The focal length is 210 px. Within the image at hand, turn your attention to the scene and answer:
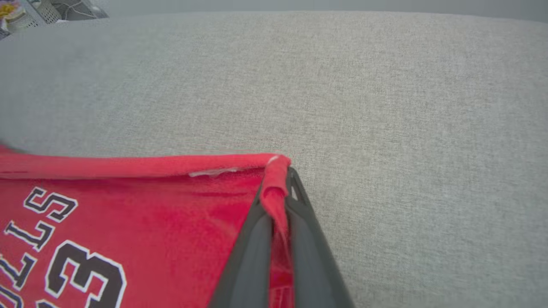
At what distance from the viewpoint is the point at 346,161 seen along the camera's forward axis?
0.543 feet

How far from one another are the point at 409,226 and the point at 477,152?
0.08 meters

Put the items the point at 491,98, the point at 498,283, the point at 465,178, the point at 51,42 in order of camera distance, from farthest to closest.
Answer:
the point at 51,42 > the point at 491,98 > the point at 465,178 > the point at 498,283

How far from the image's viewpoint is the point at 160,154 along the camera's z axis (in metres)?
0.19

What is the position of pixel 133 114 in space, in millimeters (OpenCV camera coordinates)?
(-146, -41, 218)

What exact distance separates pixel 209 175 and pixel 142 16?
311mm

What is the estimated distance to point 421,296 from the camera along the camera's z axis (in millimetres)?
126

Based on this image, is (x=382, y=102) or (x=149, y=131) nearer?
(x=382, y=102)

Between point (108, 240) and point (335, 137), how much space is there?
206 millimetres

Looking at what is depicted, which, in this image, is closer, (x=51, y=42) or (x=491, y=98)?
(x=491, y=98)

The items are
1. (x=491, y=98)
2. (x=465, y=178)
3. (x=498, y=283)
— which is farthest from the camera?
(x=491, y=98)

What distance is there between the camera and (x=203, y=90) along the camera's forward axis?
0.22 m

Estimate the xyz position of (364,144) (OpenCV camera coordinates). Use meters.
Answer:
(0.074, -0.007, 0.169)

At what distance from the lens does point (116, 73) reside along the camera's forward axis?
25.1 centimetres

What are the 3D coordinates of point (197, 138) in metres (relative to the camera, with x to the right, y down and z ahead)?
(-0.069, -0.013, 0.193)

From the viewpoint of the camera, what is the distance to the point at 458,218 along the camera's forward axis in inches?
5.49

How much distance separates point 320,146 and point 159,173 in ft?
0.45

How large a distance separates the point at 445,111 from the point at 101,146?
32.2 centimetres

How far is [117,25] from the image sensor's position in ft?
1.02

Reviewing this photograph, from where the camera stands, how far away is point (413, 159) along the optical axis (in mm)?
159

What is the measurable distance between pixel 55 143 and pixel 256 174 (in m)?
0.24

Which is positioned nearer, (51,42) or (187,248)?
(187,248)

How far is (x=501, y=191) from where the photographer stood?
5.59 inches
